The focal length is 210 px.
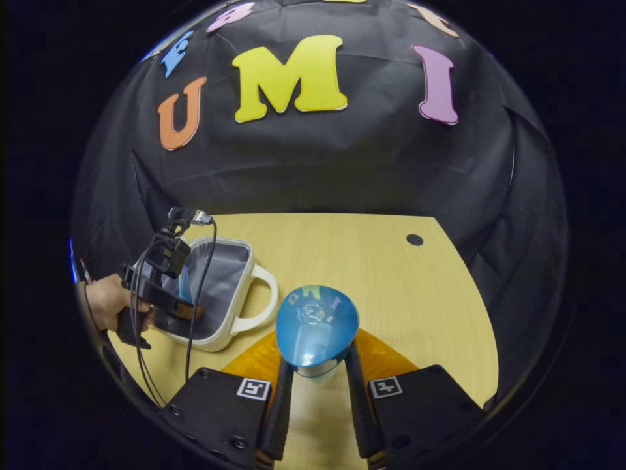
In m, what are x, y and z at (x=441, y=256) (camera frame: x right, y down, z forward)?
(0.359, 0.058, 0.521)

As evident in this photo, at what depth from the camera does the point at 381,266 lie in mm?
497

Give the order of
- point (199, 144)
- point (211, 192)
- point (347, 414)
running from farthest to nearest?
point (211, 192)
point (199, 144)
point (347, 414)

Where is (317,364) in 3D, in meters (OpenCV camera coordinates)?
(0.002, 0.060, 0.073)

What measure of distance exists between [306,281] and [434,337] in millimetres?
308

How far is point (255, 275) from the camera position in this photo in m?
0.43

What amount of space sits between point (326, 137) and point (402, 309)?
541 millimetres

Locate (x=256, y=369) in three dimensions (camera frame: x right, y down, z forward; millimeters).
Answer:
(-27, 70, 78)

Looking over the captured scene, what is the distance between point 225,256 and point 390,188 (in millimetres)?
551

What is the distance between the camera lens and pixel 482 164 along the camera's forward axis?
1.851 ft

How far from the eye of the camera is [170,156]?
0.72 m

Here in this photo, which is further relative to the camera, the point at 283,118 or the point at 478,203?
the point at 478,203

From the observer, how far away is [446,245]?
561mm

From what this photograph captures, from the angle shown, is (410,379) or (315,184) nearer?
(410,379)

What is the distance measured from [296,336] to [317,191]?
0.66 metres

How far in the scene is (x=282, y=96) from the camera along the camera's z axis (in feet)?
1.65

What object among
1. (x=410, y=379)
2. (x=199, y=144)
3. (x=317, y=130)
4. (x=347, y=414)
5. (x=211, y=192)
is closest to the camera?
(x=410, y=379)

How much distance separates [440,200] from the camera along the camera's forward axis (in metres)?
0.68

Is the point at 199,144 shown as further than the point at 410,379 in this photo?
Yes

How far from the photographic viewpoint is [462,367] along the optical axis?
0.809ft

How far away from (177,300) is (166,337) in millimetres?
178

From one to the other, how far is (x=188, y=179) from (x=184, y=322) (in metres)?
0.69

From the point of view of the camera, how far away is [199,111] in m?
0.57
